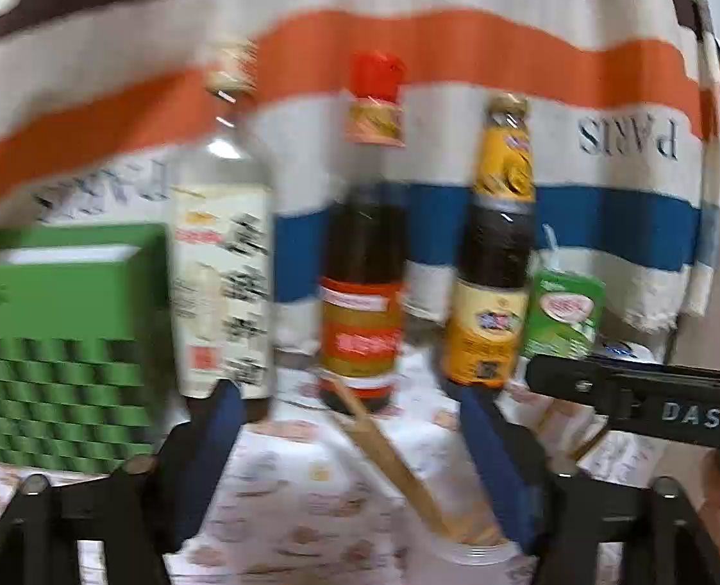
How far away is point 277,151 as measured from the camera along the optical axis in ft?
0.809

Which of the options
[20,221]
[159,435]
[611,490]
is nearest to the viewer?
[611,490]

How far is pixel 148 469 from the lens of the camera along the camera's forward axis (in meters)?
0.076

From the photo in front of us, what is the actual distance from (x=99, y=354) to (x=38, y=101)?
0.581ft

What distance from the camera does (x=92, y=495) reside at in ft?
0.213

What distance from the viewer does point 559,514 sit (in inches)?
2.55

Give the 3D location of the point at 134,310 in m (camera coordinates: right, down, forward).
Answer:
(-0.114, 0.010, 0.176)

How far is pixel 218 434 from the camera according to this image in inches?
3.88

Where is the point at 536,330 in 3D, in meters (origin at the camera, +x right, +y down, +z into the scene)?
(0.160, 0.035, 0.331)

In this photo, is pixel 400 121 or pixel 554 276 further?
pixel 554 276

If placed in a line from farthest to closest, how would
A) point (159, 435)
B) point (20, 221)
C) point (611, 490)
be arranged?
point (20, 221), point (159, 435), point (611, 490)

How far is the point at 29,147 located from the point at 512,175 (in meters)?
0.351

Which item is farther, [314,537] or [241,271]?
[314,537]

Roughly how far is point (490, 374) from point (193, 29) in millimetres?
362

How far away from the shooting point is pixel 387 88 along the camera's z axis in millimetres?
236

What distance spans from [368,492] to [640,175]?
0.346m

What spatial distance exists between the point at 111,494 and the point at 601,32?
46.6cm

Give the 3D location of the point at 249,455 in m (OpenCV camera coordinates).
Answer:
(-0.071, 0.107, 0.234)

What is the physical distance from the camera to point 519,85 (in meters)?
0.273

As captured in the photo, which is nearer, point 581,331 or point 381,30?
point 381,30

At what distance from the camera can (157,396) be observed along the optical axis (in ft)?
0.699

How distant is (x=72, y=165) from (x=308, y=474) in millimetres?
296

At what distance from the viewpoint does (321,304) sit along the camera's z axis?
0.281 metres
